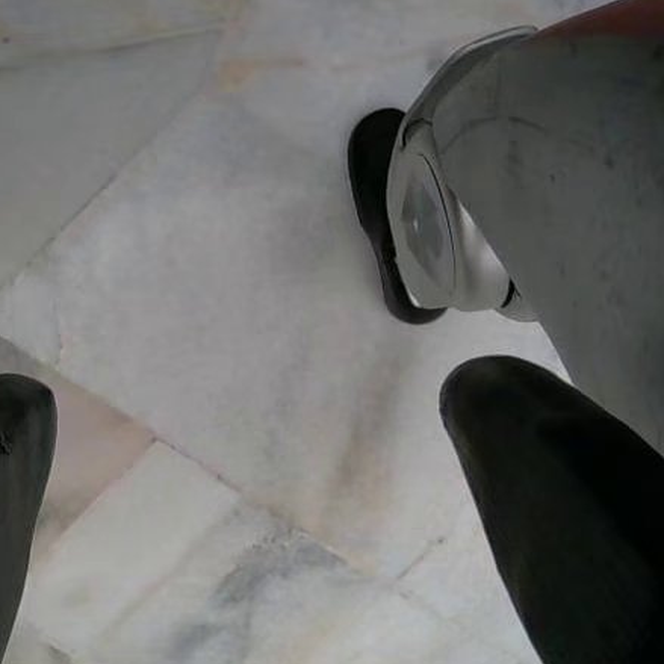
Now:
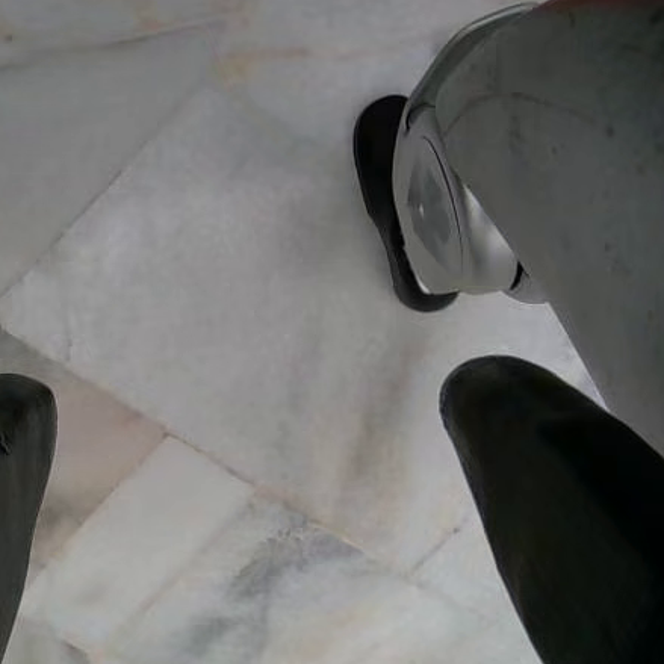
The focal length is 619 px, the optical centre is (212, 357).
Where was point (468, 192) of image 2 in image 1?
[463, 211]
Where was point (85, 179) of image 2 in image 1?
[79, 182]
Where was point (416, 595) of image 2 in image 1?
[400, 604]
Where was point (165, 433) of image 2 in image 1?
[154, 438]
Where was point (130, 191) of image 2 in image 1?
[124, 196]
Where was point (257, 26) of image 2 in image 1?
[254, 36]
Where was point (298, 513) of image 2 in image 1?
[284, 521]
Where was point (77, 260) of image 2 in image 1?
[69, 263]
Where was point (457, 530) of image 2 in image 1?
[441, 540]
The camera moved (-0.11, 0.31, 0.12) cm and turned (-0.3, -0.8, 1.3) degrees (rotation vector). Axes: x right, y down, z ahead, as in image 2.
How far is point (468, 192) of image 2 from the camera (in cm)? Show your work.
Same point in image 1: (463, 211)
Lens distortion: small
Without the rotation = (463, 211) rotated by (0.3, 0.8, -1.3) degrees = (470, 201)
Shift in y = 201 - 192 = 9 px, too small to triangulate
Depth ≈ 25.6 cm
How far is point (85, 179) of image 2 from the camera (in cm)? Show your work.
Same point in image 1: (79, 182)
Lens distortion: small
Without the rotation = (79, 182) rotated by (0.3, 0.8, -1.3) degrees = (84, 182)
Shift in y = 182 - 179 = 3 px, too small to triangulate
Depth ≈ 59.4 cm
